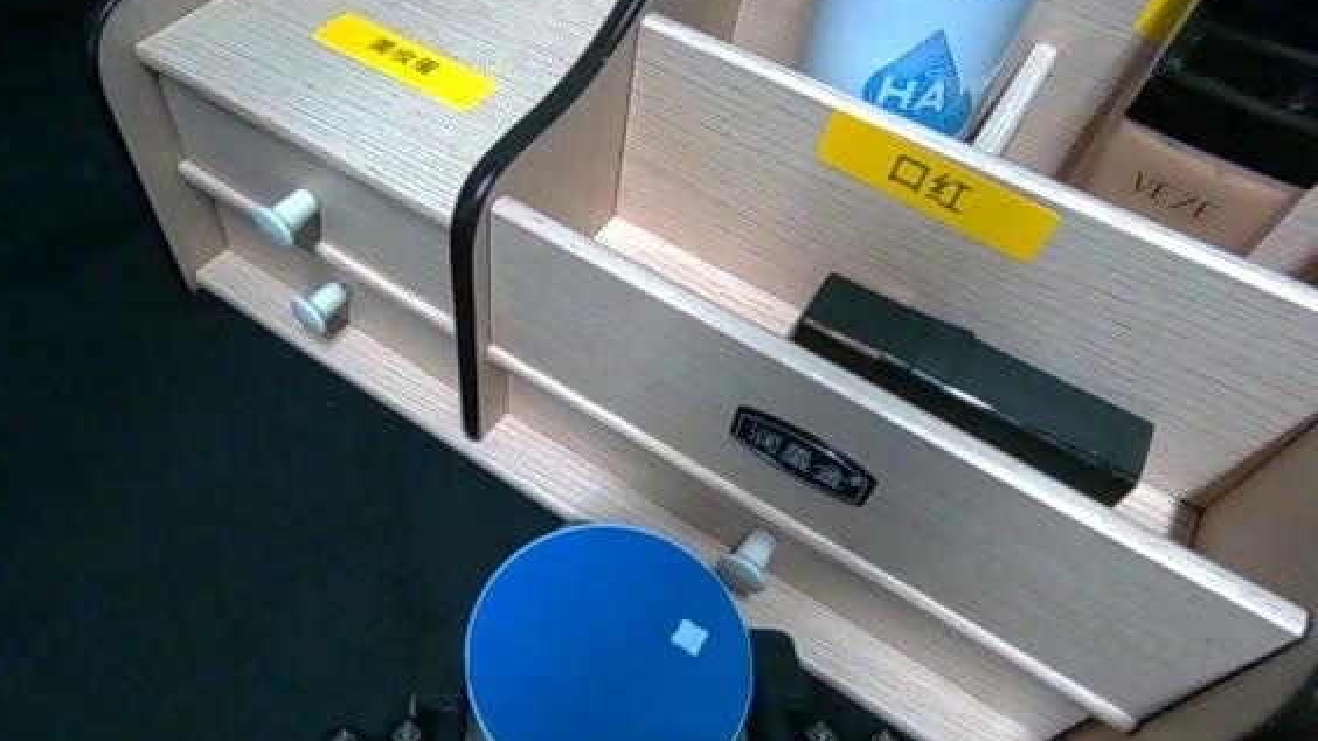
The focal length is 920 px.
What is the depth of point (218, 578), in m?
0.232
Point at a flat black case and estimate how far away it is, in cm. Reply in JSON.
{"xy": [980, 389], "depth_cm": 20.0}
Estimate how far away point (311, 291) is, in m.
0.273
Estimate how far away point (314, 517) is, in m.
0.244
